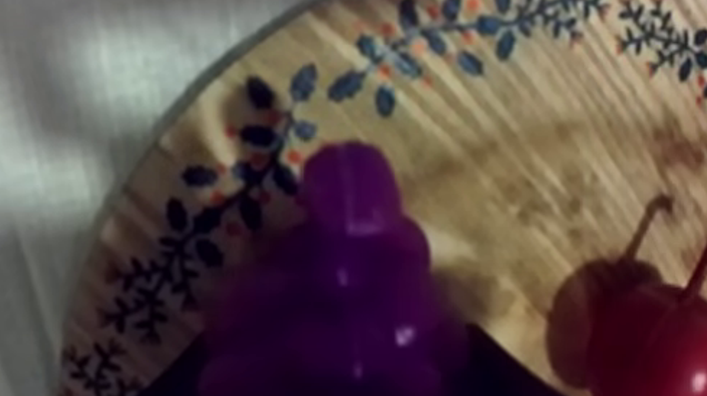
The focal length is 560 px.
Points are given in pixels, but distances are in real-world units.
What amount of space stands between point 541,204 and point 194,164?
0.321 feet

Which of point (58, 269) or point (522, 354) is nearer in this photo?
point (58, 269)

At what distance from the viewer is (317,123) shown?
0.434 ft

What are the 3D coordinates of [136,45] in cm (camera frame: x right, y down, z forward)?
(-5.3, -3.8, 12.8)

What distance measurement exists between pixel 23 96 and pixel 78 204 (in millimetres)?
32

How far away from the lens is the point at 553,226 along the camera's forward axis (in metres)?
0.16

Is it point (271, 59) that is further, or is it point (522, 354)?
point (522, 354)

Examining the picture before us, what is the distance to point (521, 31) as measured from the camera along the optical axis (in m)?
0.14

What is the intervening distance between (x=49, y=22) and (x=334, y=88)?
0.07 metres

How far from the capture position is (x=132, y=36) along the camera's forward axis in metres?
0.13

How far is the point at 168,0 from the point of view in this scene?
0.417 ft

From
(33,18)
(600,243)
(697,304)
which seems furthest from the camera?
(600,243)

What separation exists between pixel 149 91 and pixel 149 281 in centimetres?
4.7

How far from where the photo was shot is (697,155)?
163 millimetres

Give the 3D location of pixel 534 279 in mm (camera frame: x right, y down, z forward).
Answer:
(55, 24, 164)

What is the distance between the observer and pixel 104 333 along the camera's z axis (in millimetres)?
131

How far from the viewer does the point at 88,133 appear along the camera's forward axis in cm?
13.0
